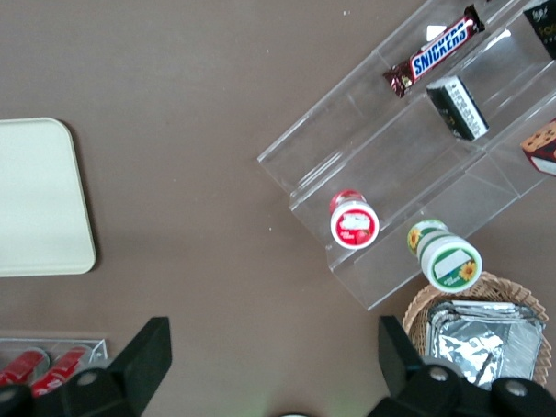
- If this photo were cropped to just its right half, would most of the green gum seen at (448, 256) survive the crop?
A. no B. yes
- B
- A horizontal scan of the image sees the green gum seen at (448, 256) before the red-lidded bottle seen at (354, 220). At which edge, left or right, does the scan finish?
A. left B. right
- A
